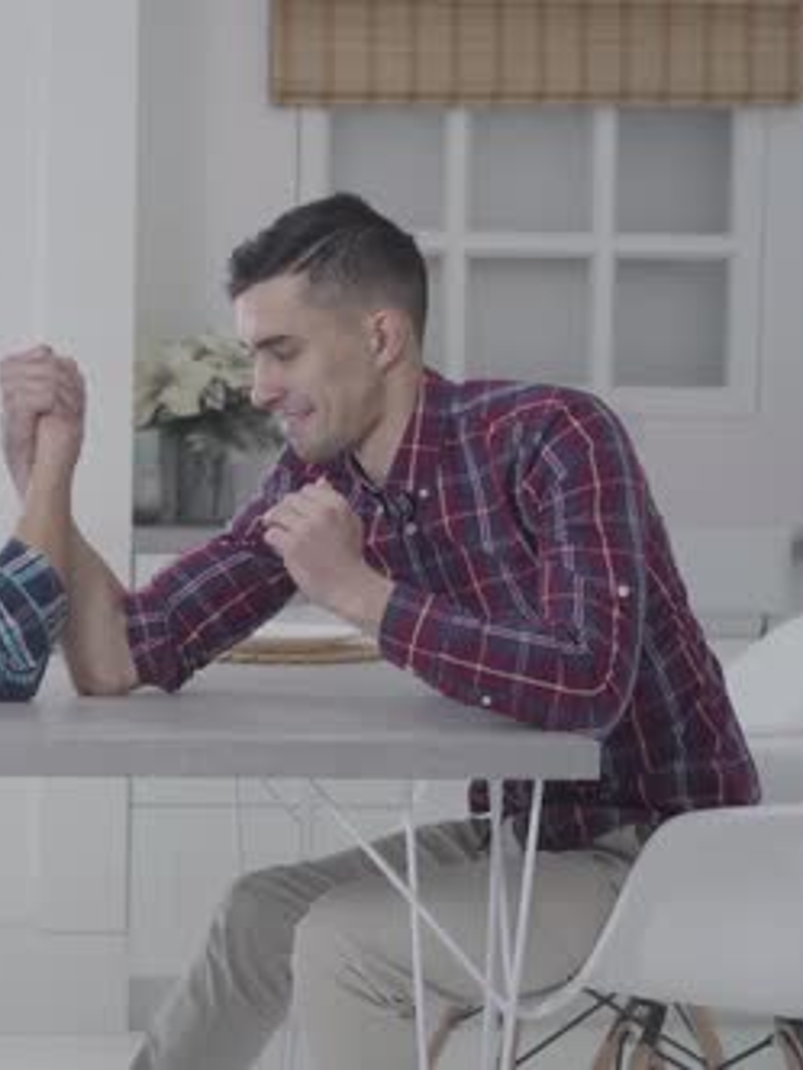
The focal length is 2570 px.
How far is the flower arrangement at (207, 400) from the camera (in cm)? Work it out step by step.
Edge pixels: (137, 422), (271, 422)
Real size ≈ 24.0 cm
Size in pixels = 271 - 137 = 134 px
Distance from the camera = focal length · real size / size in pixels = 2570 · 24.0 / 134 = 460.3 cm
